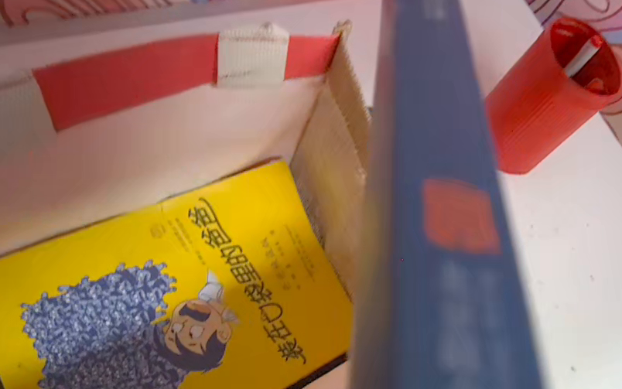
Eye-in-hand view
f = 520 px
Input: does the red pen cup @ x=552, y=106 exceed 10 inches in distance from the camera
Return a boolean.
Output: True
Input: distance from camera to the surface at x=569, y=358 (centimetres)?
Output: ~54.4 centimetres
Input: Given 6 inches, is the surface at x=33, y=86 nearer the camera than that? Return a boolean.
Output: False
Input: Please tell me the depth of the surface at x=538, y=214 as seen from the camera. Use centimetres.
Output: ~62.8 centimetres
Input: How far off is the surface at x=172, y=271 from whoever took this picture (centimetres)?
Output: ~36.2 centimetres
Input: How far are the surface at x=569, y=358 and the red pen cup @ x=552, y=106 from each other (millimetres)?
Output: ~267 millimetres
